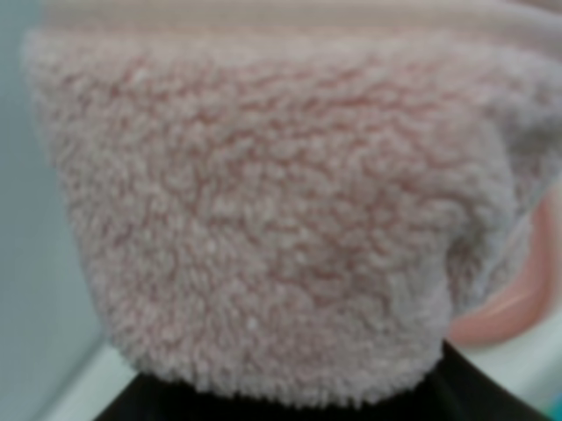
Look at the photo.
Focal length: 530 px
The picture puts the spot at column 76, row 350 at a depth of 42cm.
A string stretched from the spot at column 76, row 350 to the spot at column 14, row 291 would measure 8cm.
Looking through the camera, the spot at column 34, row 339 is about 42cm away.
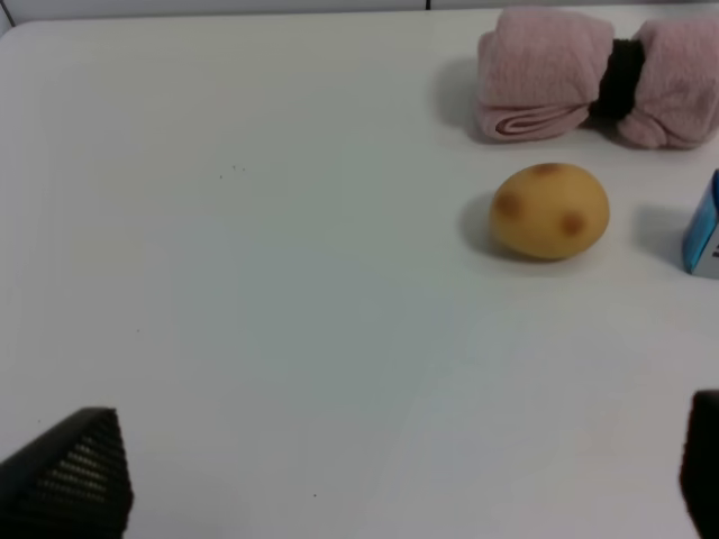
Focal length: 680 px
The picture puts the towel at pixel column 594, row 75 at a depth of 49cm.
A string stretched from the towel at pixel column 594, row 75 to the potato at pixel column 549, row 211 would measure 12cm.
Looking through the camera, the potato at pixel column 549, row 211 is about 43cm away.
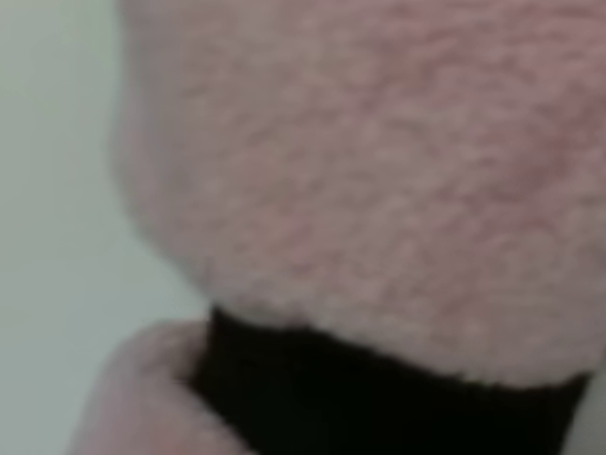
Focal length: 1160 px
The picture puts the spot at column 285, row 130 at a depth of 11cm.
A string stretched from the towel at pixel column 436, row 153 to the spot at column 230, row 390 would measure 5cm.
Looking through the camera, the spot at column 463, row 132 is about 11cm away.
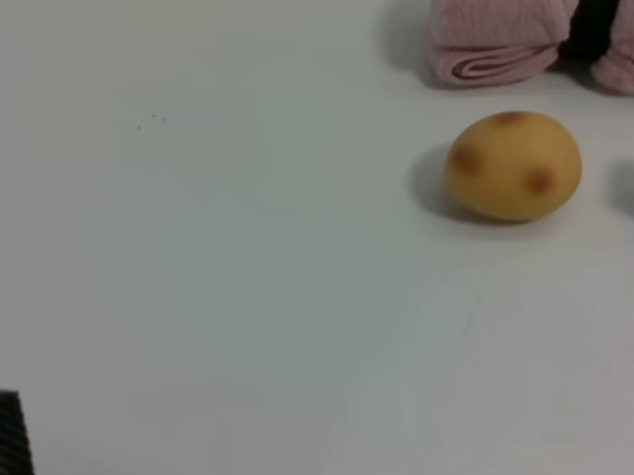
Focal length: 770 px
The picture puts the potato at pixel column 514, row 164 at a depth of 43cm.
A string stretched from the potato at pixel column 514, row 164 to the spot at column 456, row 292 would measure 8cm.
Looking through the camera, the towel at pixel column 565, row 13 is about 49cm away.
